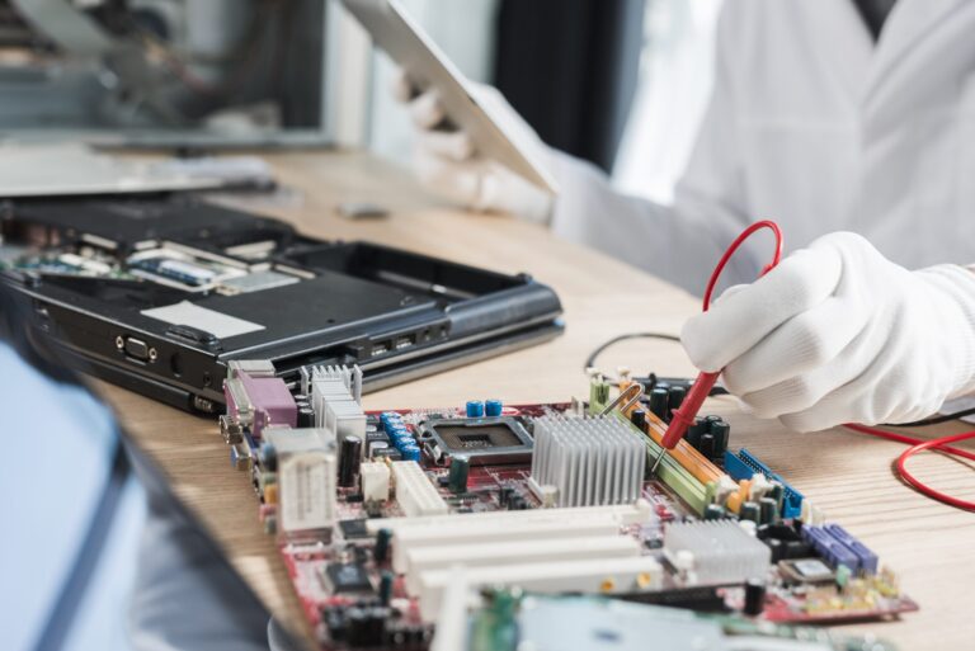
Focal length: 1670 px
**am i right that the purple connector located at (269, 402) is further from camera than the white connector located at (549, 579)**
yep

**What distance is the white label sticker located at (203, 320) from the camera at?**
About 68.2 cm from the camera.

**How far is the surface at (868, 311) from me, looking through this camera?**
60.9 cm or so.

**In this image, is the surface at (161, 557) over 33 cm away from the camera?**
yep

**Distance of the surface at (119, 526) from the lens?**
Close to 49.7 cm.

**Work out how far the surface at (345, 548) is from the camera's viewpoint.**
Approximately 54.1 cm.

